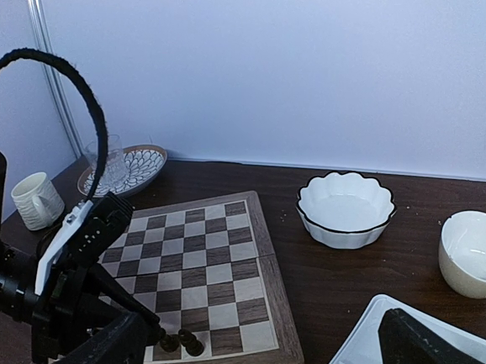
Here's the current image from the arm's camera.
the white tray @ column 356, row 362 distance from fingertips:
18.8 cm
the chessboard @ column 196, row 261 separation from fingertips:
26.4 cm
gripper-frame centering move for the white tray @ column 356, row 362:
8.8 cm right; 15.3 cm down
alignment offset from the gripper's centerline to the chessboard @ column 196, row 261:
8.0 cm left; 14.2 cm down
